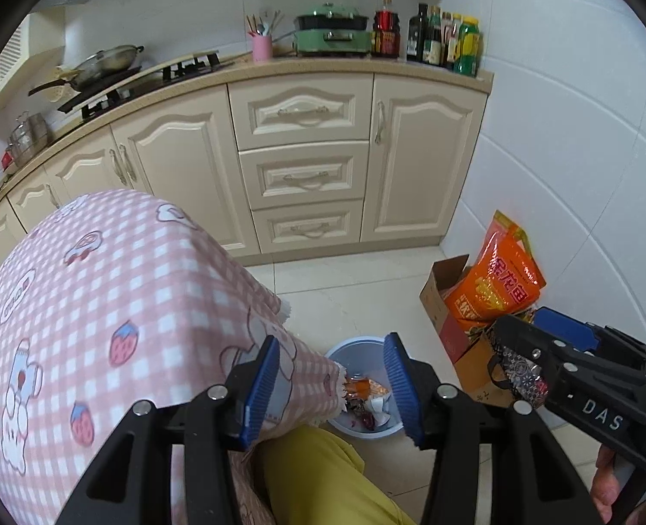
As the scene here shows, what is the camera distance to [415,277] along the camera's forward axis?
1065 millimetres

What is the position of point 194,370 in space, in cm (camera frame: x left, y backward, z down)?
(7.2, -12.6, 5.9)

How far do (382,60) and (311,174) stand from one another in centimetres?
45.0

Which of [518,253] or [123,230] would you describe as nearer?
[123,230]

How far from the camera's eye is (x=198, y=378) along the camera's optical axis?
0.412 feet

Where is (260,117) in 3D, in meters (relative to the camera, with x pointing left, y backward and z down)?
(0.178, -0.656, -0.412)

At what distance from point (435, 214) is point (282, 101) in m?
0.74

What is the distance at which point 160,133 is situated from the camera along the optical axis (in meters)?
0.62

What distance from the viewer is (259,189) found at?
0.84m

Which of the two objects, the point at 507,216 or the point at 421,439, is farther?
the point at 507,216

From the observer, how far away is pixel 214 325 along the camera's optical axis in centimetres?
16.3

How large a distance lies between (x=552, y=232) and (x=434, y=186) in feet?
1.60

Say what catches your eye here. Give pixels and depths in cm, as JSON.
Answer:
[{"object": "orange bag", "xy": [500, 283], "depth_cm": 67.6}, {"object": "light-blue bin", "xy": [355, 353], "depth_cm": 64.9}, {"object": "pink checked tablecloth", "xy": [113, 288], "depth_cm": 15.9}]

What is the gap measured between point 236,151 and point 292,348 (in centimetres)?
67.2

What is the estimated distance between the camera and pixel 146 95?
51.3cm

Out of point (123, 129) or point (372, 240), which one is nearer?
point (123, 129)

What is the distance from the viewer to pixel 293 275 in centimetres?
108.3

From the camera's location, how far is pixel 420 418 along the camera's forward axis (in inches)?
2.59
